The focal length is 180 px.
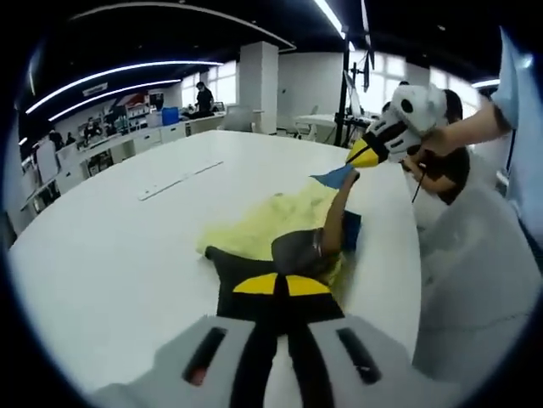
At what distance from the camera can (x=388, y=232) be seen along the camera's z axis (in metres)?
0.278

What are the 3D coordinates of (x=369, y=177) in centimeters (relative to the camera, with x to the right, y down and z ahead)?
(26.7, -6.8, 48.5)

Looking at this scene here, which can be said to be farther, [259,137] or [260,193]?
[259,137]

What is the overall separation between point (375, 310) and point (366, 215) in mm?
199

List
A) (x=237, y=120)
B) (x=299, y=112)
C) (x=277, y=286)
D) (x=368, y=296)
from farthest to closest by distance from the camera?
(x=299, y=112), (x=237, y=120), (x=368, y=296), (x=277, y=286)

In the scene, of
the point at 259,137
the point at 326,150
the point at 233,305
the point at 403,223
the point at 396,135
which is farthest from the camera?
the point at 259,137

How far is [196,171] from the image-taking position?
0.495 metres

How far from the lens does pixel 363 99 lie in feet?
12.016

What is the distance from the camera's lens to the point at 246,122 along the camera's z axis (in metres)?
2.718

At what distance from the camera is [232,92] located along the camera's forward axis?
4.795m

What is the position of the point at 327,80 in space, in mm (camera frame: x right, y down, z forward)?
(1297, -3236, 3947)

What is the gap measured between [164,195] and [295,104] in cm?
510.7

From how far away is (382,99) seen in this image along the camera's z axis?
342.9 cm

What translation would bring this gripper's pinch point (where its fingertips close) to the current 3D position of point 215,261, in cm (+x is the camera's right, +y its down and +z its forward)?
(-7.3, 2.2, 6.8)

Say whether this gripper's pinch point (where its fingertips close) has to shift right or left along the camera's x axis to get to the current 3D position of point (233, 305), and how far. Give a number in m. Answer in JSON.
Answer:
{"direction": "left", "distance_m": 0.021}

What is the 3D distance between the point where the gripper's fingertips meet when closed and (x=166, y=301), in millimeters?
158

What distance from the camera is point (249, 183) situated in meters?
0.428

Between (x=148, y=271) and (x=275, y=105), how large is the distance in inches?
191.19

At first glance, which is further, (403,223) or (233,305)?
(403,223)

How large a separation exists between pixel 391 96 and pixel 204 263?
16.377 ft

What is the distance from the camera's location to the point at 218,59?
426.1 centimetres

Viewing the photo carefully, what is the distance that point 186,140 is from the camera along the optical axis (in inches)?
35.08

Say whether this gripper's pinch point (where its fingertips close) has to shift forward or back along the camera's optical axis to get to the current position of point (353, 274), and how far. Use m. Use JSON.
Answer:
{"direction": "forward", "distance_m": 0.085}

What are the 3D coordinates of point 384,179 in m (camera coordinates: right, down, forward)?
(0.321, -0.062, 0.480)

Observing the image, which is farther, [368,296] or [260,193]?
[260,193]

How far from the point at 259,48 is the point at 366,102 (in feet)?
9.786

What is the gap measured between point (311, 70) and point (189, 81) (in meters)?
4.689
